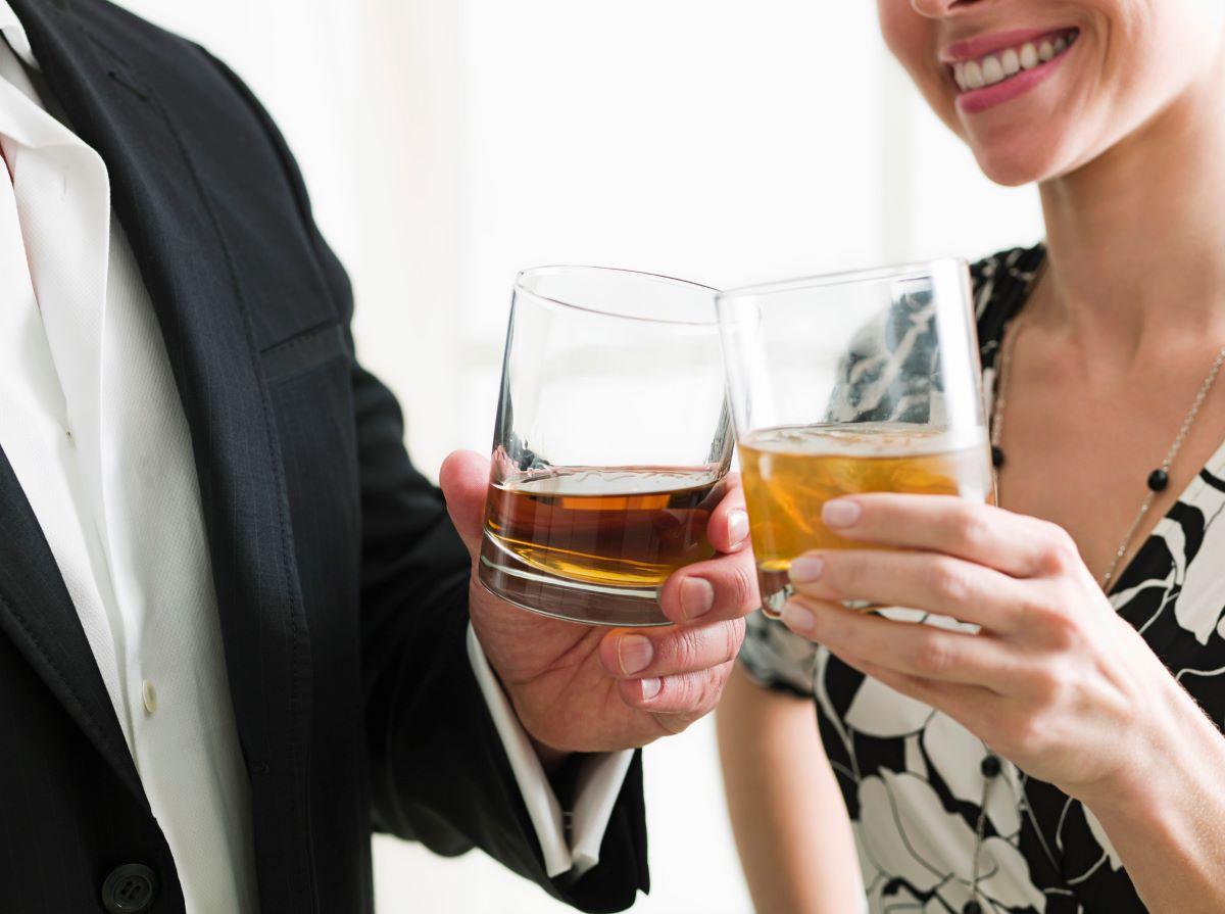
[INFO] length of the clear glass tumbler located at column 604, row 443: 0.098 m
